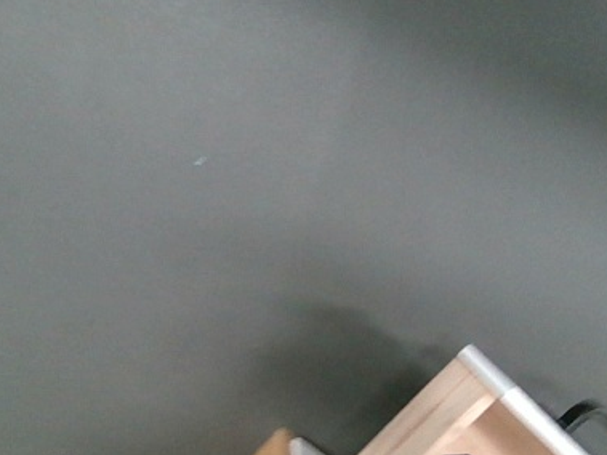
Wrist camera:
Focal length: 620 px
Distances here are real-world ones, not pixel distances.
Between the spot at (20, 409) and the spot at (409, 23), the distance is 47.8 centimeters.
The spot at (458, 345) sits 56.2 centimeters from the camera.
The range from the camera to the spot at (329, 430) is 57.3 centimeters.
